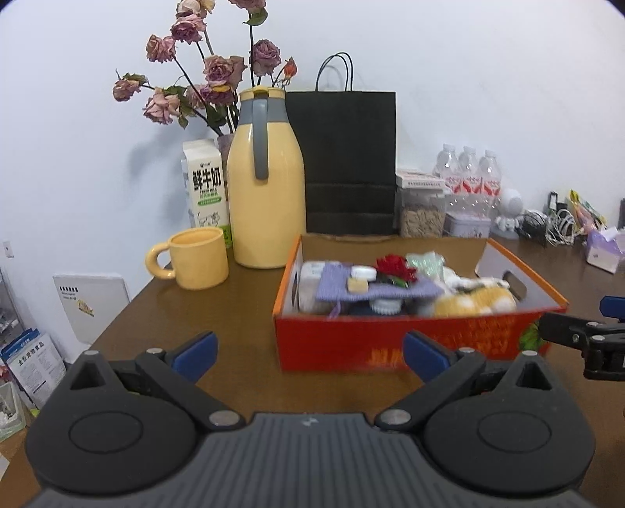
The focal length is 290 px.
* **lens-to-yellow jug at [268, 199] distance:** 46.1 cm.
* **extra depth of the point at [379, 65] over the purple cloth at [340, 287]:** 24.9 cm.
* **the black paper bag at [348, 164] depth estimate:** 57.6 cm.
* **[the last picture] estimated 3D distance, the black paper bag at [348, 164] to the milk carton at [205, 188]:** 29.3 cm.
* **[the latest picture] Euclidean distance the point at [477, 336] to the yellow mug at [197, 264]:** 38.8 cm.
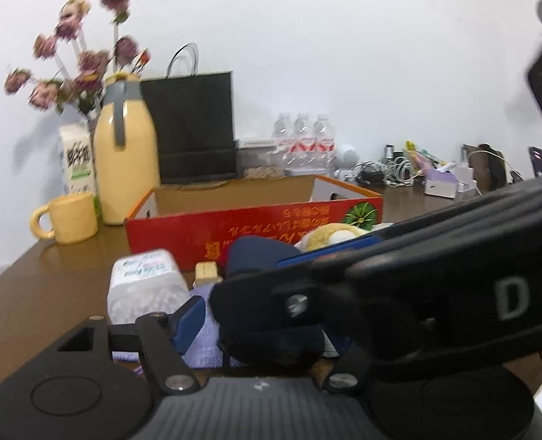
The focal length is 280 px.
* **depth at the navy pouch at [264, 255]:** 23.3 cm.
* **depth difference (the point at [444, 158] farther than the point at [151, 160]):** 50.3 cm.
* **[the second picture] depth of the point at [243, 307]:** 8.4 cm.
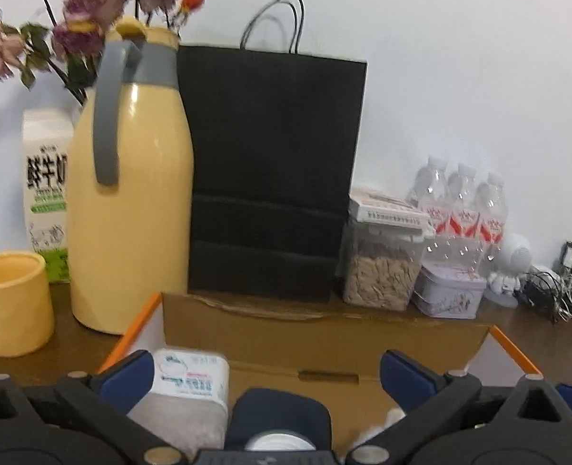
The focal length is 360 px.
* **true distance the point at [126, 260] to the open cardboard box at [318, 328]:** 18.8 cm.
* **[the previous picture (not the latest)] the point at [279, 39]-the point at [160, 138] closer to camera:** The point at [160, 138].
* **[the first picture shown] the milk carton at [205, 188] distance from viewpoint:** 54.2 cm.
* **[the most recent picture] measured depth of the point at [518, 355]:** 25.6 cm.
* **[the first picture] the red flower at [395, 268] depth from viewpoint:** 33.2 cm.
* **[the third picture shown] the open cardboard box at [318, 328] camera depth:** 30.0 cm.
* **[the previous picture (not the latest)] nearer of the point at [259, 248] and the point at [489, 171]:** The point at [259, 248].
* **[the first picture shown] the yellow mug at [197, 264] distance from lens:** 42.5 cm.
